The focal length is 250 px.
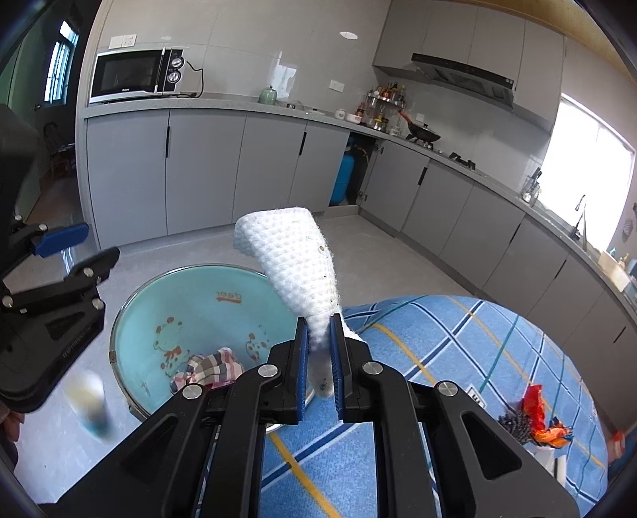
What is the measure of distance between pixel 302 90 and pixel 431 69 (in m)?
1.174

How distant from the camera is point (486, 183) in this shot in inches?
51.50

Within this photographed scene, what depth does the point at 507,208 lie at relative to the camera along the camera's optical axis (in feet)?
4.086

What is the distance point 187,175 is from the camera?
3.405 feet

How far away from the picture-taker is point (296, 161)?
4.670 ft

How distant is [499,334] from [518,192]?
2.032 metres

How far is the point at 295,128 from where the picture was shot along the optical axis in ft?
4.142

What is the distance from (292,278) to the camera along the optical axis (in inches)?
4.72

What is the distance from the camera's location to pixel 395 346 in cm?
24.0

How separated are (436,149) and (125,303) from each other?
2497 millimetres

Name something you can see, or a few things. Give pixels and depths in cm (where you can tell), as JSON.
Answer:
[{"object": "white waffle-textured wipe", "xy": [296, 262], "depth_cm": 12.4}, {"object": "blue plaid cloth", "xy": [457, 358], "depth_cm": 24.3}, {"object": "cup", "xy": [90, 406]}, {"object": "red-orange wrapper", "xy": [537, 410]}, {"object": "bowl", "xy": [191, 295], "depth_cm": 30.1}, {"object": "plaid scrap", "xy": [207, 368], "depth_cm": 32.2}]

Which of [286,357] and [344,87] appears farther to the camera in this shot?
[344,87]

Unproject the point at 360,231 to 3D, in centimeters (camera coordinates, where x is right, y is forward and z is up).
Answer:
(36.8, 195.3, 24.3)

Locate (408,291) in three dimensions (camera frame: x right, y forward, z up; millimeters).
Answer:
(581, 1448, -184)

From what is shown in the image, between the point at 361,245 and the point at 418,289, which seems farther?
the point at 361,245

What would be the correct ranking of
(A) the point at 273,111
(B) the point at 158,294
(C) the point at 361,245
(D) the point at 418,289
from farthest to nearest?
(C) the point at 361,245 > (D) the point at 418,289 > (A) the point at 273,111 > (B) the point at 158,294

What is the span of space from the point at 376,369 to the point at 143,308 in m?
0.276

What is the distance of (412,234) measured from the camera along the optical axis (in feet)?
6.130
